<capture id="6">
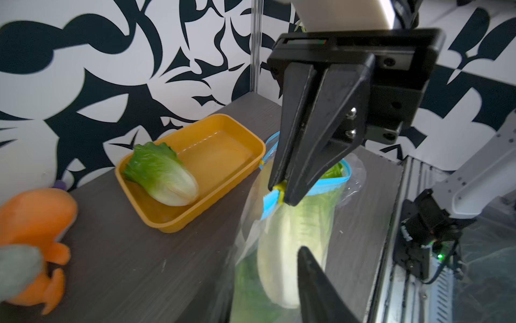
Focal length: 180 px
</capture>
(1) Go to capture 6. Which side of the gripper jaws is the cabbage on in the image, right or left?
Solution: left
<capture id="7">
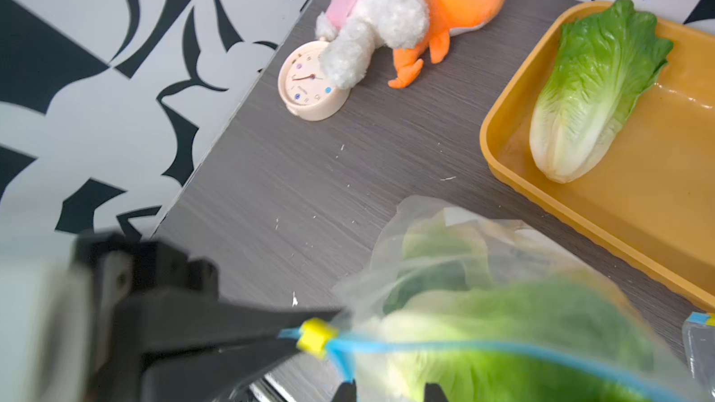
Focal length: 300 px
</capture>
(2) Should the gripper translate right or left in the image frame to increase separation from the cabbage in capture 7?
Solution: left
